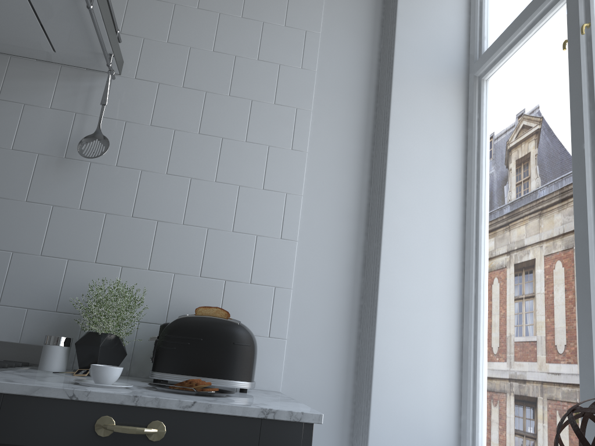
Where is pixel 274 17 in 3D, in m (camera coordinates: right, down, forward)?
(-0.09, -0.79, 1.98)

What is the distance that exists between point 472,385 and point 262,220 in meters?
0.87

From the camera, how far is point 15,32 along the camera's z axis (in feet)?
5.33

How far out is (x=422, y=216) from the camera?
1.79 meters

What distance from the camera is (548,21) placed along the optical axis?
5.11 feet

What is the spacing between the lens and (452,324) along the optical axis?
1714mm

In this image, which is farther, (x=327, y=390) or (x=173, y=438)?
(x=327, y=390)

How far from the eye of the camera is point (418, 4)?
201 centimetres

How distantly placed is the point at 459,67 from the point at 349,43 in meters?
0.43

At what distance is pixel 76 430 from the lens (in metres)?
0.98

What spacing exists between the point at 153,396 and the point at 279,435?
0.86 ft

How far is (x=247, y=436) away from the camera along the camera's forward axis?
103cm

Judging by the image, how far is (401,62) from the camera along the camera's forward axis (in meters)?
1.93

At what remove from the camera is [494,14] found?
192 centimetres

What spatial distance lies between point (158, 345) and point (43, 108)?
3.02ft

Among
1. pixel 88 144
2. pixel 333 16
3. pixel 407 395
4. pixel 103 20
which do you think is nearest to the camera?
pixel 103 20

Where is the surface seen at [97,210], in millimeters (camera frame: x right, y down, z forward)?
(-655, -41, 1691)

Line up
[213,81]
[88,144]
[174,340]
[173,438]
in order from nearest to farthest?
[173,438] < [174,340] < [88,144] < [213,81]

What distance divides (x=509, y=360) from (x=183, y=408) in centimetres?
97

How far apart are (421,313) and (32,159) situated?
1380 mm

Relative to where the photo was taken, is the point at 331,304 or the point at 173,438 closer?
the point at 173,438

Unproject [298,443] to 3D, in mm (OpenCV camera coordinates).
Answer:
(2, 446, 1039)

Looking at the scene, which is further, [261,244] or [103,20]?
[261,244]
